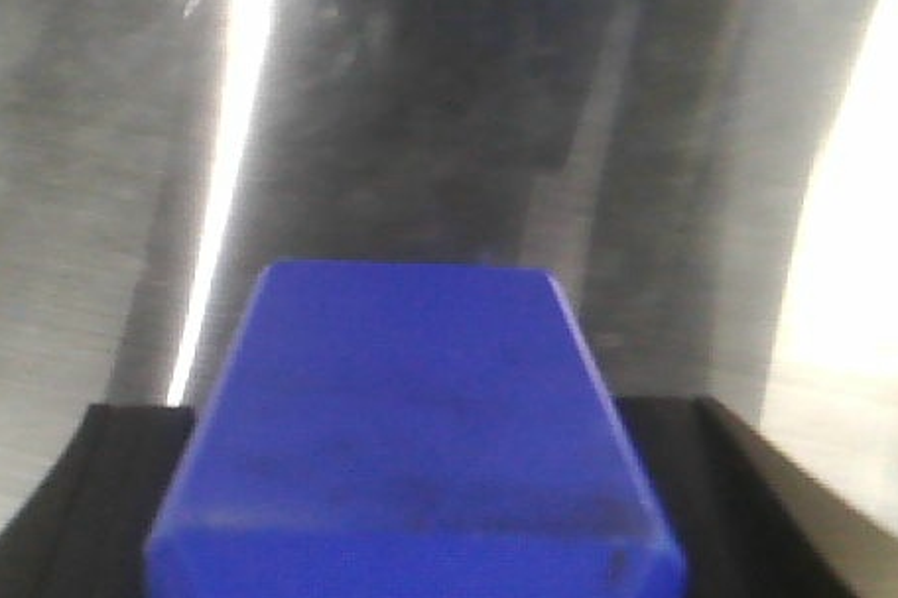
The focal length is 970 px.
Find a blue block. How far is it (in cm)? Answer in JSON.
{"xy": [410, 516], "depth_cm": 8.0}
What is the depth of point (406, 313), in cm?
12.7
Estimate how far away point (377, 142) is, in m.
0.230
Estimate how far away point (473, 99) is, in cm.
23.0
